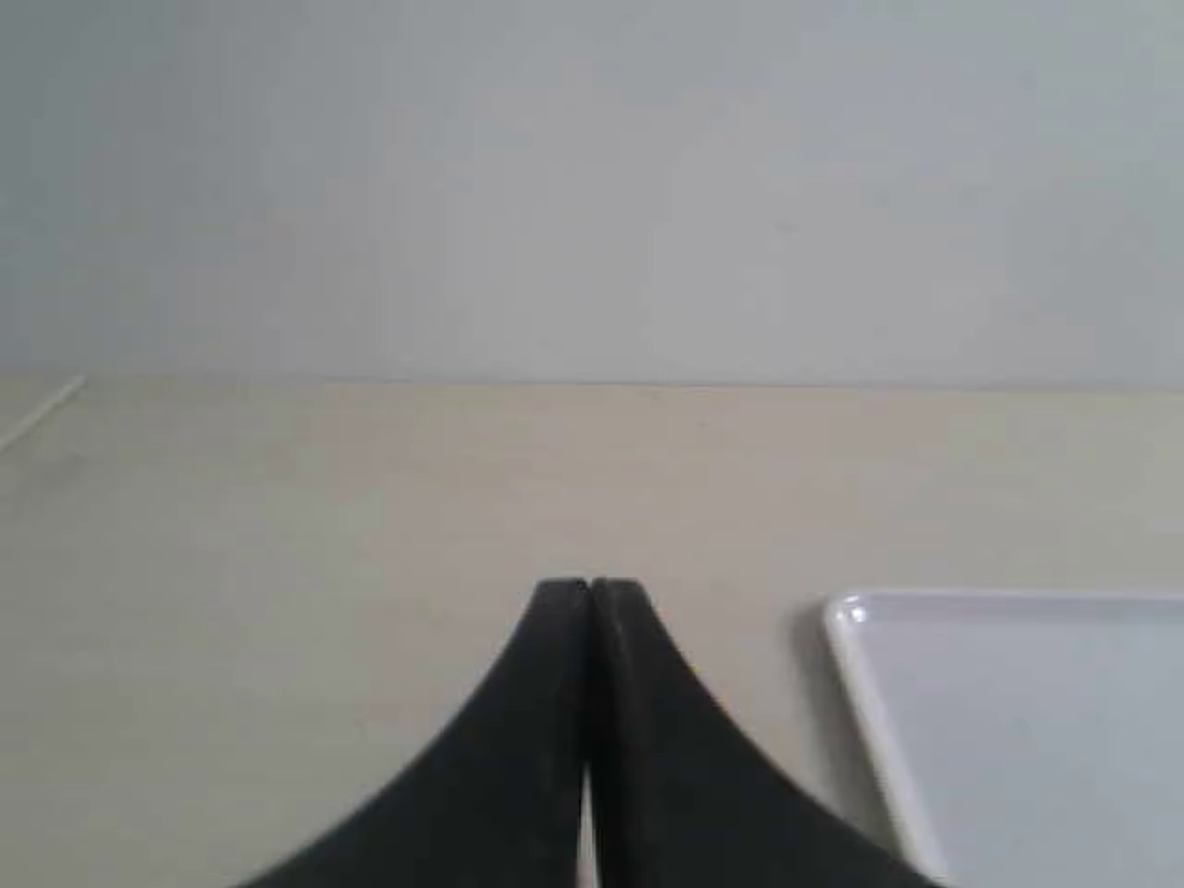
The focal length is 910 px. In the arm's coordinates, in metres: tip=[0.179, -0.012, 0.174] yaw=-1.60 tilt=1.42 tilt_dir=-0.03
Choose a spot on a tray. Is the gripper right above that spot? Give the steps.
Tray: pixel (870, 711)
Spot straight below the gripper: below the image
Gap right in the image: about 0.126 m
Gap up in the image: about 0.187 m
Image right, in the arm's axes = (cos(yaw), sin(yaw)) = (cos(-1.60), sin(-1.60)) = (-0.029, -1.000)
Image up, in the arm's axes = (-sin(yaw), cos(yaw)) = (1.000, -0.029)
Move = gap right * image right + gap up * image up = 0.126 * (-0.029, -1.000) + 0.187 * (1.000, -0.029) = (0.183, -0.131) m
Goal = tip + move = (0.179, -0.012) + (0.183, -0.131) = (0.362, -0.143) m
Length of the move = sqrt(0.183^2 + (-0.131)^2) = 0.225 m
Lined up (within 0.02 m)? 0.225 >= 0.02, so no
